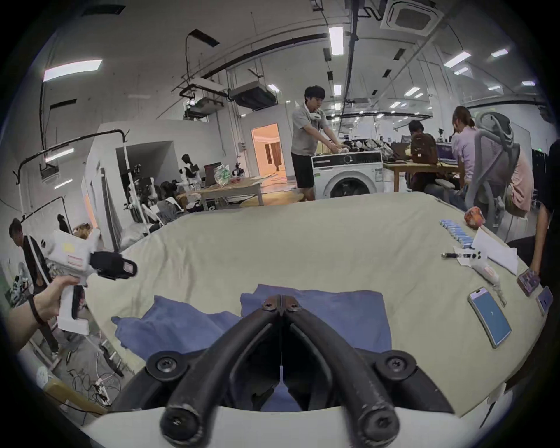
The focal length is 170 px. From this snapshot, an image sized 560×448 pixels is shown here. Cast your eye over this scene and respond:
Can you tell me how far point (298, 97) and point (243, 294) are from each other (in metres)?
7.447

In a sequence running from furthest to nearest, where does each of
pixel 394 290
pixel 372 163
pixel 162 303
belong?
pixel 372 163, pixel 162 303, pixel 394 290

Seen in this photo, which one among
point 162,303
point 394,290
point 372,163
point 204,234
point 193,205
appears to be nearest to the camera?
point 394,290

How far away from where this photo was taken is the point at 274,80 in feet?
16.711

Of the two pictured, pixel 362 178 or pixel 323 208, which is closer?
pixel 323 208

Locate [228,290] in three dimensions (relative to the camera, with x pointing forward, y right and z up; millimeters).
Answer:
(391, -133, -169)

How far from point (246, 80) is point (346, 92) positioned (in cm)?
415.0

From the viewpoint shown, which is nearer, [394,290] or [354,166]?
[394,290]

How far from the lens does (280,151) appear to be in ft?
20.067

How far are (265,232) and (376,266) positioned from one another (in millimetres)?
464

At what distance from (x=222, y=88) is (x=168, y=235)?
4.883 metres

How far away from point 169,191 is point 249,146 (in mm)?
3565

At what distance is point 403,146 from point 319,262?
1.527 m

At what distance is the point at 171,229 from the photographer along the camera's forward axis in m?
1.009

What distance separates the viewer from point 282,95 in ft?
17.993

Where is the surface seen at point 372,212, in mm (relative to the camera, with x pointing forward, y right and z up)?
(691, 429, 53)

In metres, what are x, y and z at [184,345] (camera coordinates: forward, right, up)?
(0.234, -0.188, -0.239)

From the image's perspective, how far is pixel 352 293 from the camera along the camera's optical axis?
293mm

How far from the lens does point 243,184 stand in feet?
4.207

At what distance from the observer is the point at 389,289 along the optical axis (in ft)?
0.940

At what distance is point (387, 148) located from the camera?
4.031ft

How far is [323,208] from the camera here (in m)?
0.878
